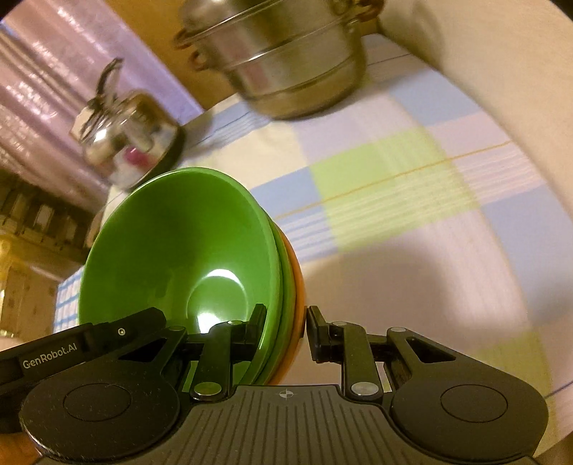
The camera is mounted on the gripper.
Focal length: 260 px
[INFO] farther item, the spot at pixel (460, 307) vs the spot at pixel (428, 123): spot at pixel (428, 123)
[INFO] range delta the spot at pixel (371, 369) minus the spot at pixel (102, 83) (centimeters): -37.6
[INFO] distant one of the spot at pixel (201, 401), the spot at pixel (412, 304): spot at pixel (412, 304)
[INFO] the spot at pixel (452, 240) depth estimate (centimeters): 24.3
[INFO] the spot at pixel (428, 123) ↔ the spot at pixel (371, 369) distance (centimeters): 37.3
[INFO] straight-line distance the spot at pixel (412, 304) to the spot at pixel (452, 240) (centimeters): 8.2
